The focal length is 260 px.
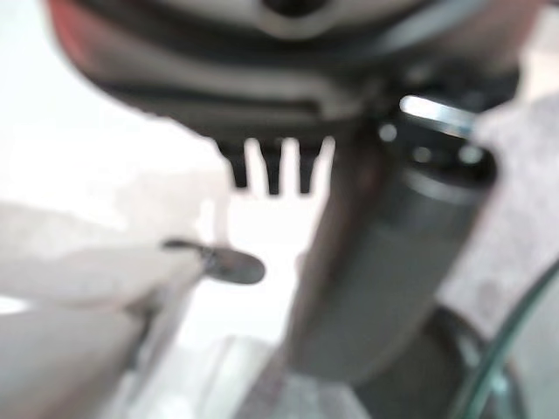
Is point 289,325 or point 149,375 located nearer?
point 289,325

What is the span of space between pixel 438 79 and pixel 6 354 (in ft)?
0.585

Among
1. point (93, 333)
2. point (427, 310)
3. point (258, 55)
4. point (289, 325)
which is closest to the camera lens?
point (258, 55)

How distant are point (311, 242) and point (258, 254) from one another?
433 mm

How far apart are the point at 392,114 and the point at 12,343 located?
0.173 m

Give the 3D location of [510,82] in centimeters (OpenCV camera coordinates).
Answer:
(3.7, -2.3, 4.4)

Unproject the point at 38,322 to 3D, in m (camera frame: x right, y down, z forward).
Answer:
(-0.126, 0.051, 0.130)

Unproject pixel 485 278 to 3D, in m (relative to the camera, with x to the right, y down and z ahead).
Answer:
(0.407, 0.124, 0.555)

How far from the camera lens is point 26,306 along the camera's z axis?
14.0 cm

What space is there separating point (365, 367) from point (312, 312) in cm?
2.7

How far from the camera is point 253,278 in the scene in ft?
1.622

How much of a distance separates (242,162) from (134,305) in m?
0.110

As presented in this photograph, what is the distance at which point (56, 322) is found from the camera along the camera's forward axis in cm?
13.4

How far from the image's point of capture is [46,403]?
0.103 metres

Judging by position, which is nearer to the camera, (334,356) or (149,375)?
(334,356)

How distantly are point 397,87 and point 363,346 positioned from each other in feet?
0.216

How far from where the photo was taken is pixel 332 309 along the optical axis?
0.228 feet

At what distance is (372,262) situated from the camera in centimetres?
5.5

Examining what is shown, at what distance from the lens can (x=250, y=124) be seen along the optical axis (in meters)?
0.062

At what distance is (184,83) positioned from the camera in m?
0.046

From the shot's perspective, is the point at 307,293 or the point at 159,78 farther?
the point at 307,293

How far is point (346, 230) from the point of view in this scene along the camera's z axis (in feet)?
0.186

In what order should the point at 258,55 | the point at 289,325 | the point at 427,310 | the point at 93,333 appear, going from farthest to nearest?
the point at 93,333, the point at 289,325, the point at 427,310, the point at 258,55
